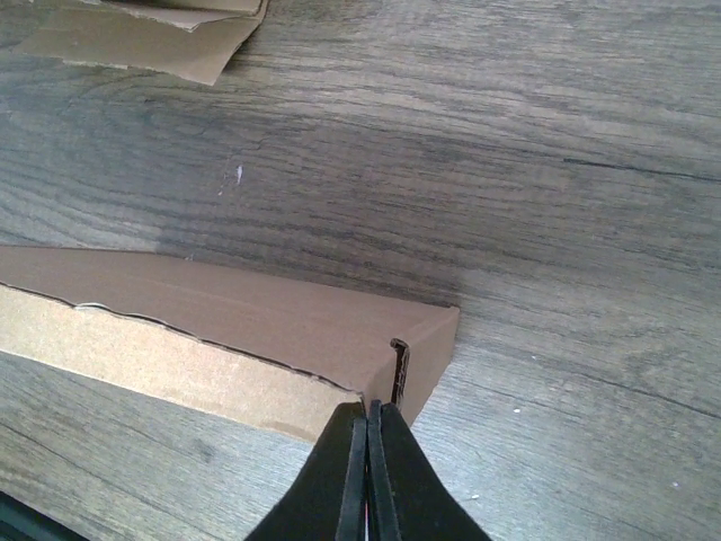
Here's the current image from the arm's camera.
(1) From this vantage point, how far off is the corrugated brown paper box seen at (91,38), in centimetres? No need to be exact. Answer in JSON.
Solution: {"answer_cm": 29}
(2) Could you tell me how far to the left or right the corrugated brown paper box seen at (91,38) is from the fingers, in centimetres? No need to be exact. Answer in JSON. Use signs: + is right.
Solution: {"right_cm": -18}
